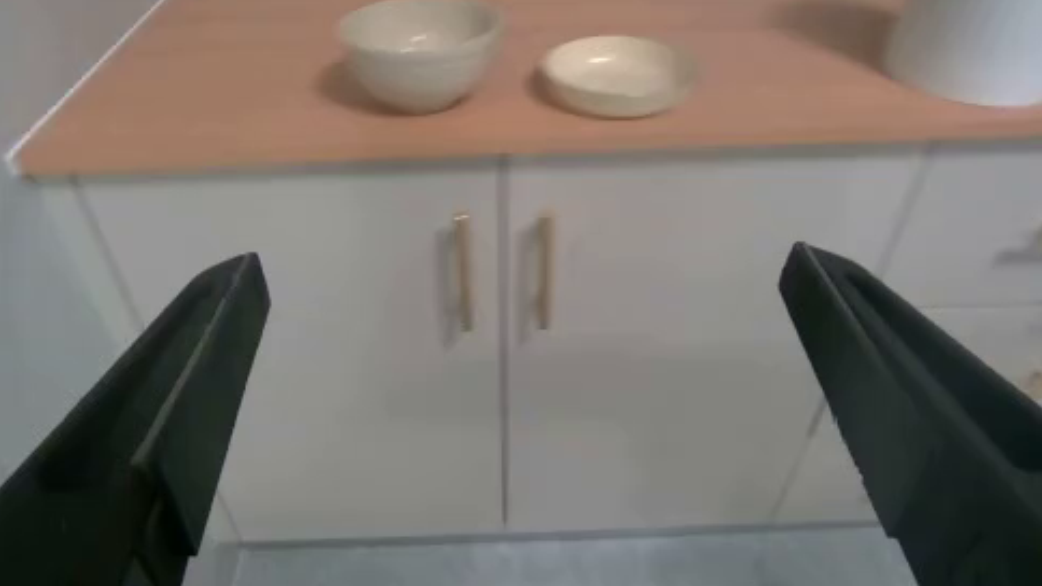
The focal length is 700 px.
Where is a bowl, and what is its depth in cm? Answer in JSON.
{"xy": [442, 67], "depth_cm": 55.8}
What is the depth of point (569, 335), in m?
0.76
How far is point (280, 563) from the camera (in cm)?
110.4
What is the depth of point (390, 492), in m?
0.94
